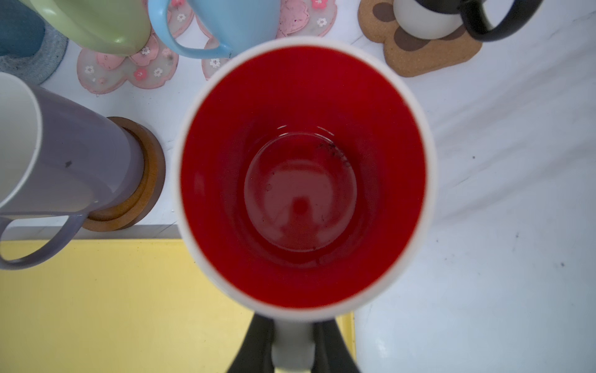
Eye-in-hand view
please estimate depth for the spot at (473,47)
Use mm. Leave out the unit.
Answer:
196
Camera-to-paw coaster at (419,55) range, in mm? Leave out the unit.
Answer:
200
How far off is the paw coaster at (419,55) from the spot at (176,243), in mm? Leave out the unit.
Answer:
286
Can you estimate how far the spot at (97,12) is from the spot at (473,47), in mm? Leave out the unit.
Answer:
339
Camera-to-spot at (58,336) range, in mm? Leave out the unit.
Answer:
202
